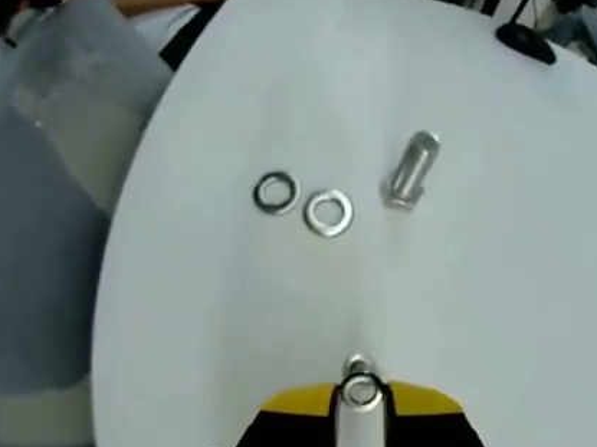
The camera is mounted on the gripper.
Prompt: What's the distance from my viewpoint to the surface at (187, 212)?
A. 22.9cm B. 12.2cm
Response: A

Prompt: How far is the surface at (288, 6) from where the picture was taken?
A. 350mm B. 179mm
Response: A

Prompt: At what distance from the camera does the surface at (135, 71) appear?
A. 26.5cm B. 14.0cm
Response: A

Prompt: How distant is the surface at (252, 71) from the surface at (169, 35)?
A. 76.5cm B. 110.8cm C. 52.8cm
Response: C

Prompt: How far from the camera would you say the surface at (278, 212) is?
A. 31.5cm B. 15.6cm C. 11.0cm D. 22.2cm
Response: D

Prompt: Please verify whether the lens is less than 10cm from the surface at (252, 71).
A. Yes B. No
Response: B

